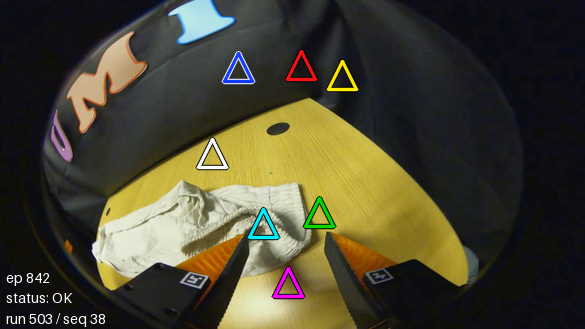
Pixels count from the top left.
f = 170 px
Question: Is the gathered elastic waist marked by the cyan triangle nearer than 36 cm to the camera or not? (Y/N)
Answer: Y

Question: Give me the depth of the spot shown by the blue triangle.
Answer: 31.7 cm

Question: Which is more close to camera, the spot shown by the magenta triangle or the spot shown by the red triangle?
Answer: the spot shown by the magenta triangle

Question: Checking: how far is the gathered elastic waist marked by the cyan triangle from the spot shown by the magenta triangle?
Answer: 8.1 cm

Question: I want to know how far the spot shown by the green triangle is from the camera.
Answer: 18.6 cm

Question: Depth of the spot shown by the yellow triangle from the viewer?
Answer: 40.5 cm

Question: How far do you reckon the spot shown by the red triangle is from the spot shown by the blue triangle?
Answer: 16.6 cm

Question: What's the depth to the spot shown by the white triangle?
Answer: 35.4 cm

